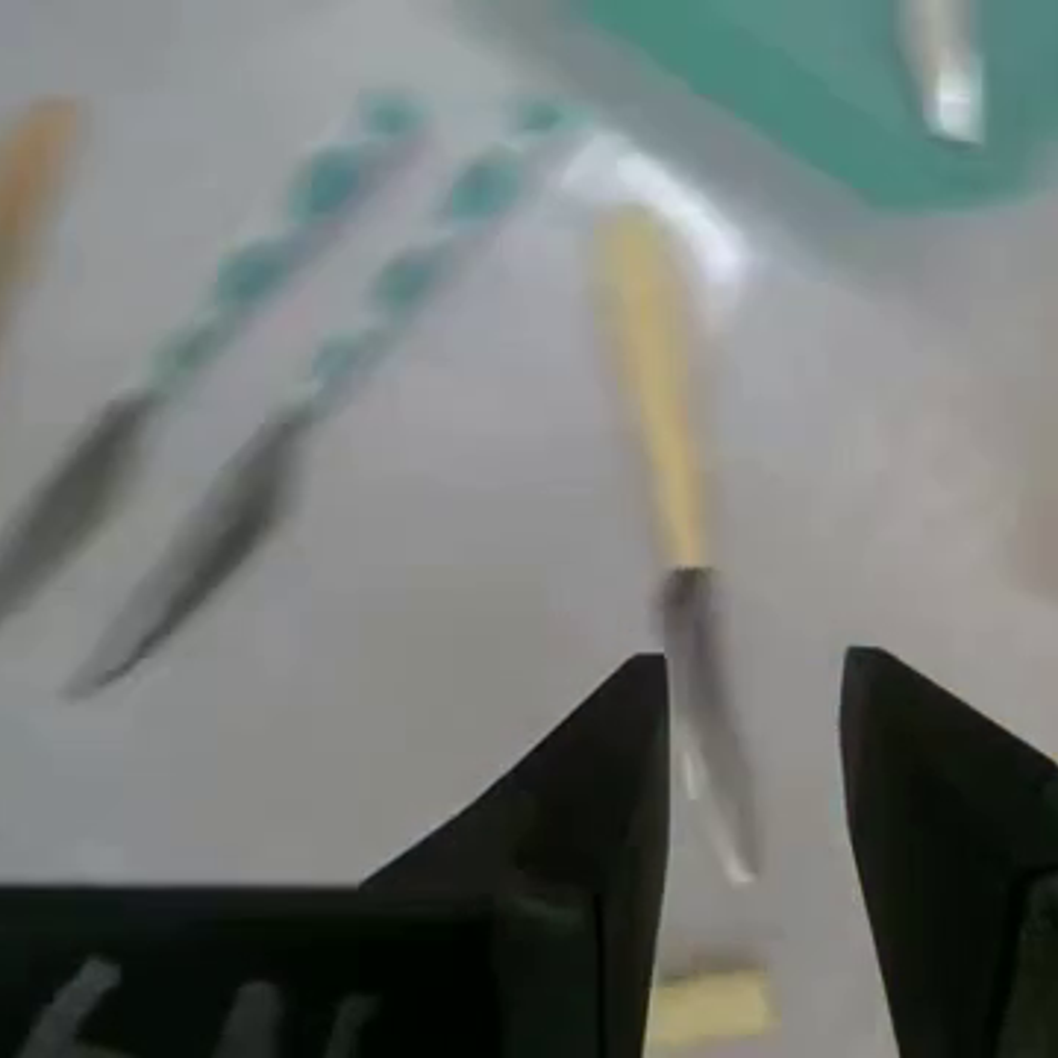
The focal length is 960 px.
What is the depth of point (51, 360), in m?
0.291
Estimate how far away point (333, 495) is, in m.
0.303
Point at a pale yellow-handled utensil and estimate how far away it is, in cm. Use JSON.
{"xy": [24, 174], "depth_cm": 28.3}
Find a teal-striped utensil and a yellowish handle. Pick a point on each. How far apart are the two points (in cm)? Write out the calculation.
Teal-striped utensil: at (239, 509), depth ≈ 30.1 cm
Yellowish handle: at (645, 283), depth ≈ 29.8 cm
Difference across the image ≈ 14.6 cm
Depth difference = 30.1 - 29.8 = 0.3 cm
Total distance = √(difference across the image² + depth difference²) = √(14.6² + 0.3²) = 14.6 cm
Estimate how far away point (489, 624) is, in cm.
31.1
